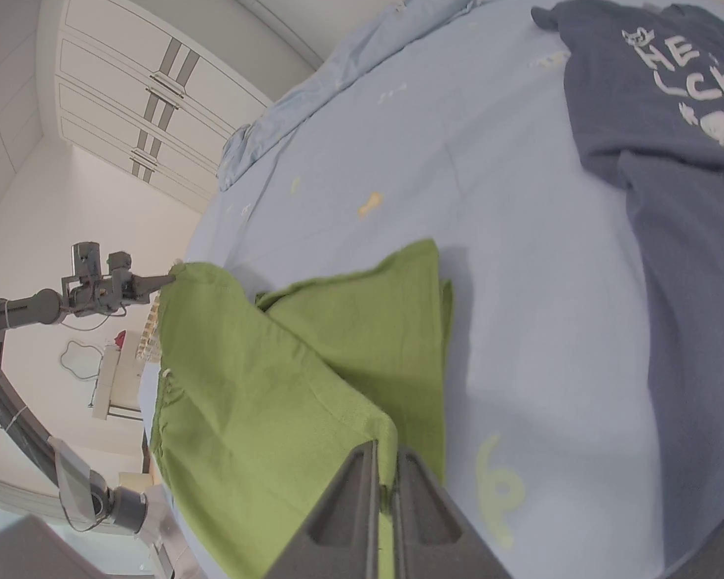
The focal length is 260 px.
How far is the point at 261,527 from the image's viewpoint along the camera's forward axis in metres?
0.142

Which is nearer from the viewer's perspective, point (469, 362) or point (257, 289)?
point (469, 362)

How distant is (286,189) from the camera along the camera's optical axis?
0.412 m

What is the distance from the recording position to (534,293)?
0.363 feet

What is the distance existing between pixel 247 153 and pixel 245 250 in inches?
23.25

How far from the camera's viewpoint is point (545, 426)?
3.28 inches

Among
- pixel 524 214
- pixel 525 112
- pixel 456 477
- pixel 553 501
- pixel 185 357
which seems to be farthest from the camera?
pixel 185 357

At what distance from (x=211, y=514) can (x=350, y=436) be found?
225mm

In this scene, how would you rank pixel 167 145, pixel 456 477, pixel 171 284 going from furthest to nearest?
pixel 167 145, pixel 171 284, pixel 456 477

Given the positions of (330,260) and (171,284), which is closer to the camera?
(330,260)

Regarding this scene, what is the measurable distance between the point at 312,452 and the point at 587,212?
0.203 m

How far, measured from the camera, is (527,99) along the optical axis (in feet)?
0.537

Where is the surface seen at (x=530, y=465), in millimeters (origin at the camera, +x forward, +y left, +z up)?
(79, -71, -73)

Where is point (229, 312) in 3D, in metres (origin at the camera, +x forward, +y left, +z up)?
(0.242, 0.133, -0.020)

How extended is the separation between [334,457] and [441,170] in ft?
0.696

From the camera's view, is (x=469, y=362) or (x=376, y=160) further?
(x=376, y=160)

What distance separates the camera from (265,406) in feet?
0.555

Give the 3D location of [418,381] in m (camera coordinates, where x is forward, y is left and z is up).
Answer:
(0.116, -0.027, -0.044)

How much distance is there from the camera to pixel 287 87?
1.155 meters

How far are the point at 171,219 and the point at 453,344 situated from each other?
278.4 centimetres

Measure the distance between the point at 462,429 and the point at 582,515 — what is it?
0.068 m

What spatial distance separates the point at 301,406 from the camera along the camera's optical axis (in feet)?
0.483

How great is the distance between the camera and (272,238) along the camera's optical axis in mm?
358
